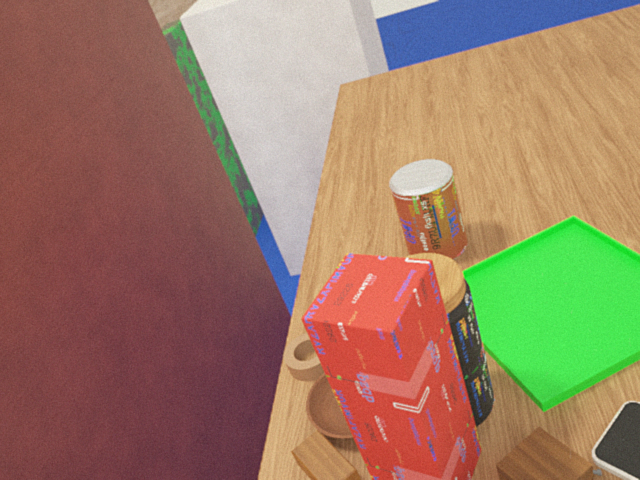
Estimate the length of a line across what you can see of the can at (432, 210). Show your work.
Physical size ≈ 7.0 cm
Edge pixels: (399, 218), (459, 205)
Size in the image = √((459 − 399)² + (218 − 205)²) = 61 px
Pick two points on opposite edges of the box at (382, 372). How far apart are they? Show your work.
Physical size ≈ 9.5 cm
Edge pixels: (331, 386), (456, 354)
Size in the image = √((456 − 331)² + (386 − 354)²) = 129 px
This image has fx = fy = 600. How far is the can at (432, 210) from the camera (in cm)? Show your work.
Depth = focal length × physical size ÷ size in the image = 600 × 7.0 ÷ 61 = 68.9 cm
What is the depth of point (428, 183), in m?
0.667
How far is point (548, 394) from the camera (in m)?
0.526
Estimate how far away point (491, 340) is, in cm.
59.6
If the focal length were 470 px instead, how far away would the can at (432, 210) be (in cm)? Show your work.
Depth = focal length × physical size ÷ size in the image = 470 × 7.0 ÷ 61 = 53.9 cm
